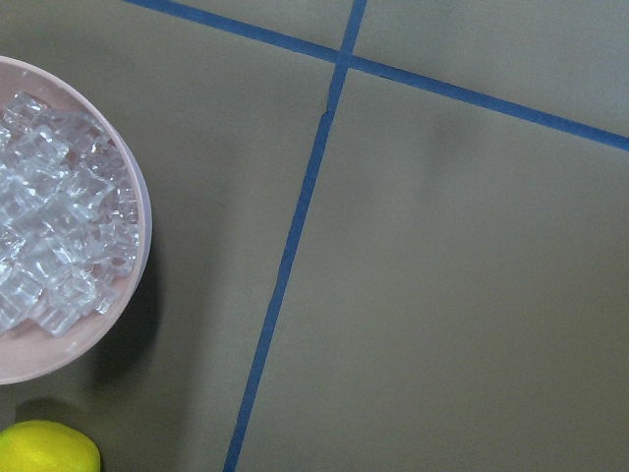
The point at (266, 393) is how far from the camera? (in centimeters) 38.8
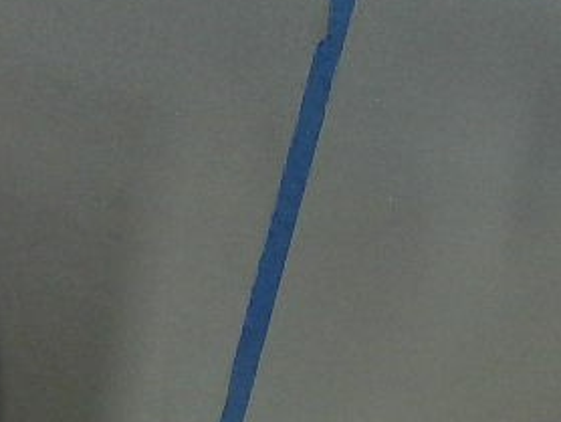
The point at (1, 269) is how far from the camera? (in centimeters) 36.8
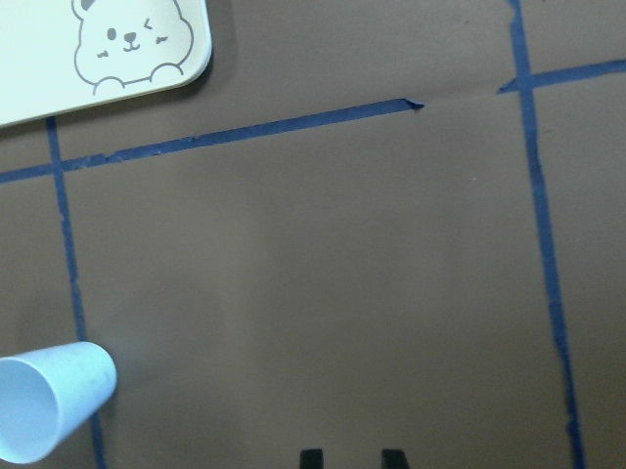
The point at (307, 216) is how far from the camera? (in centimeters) 36.2
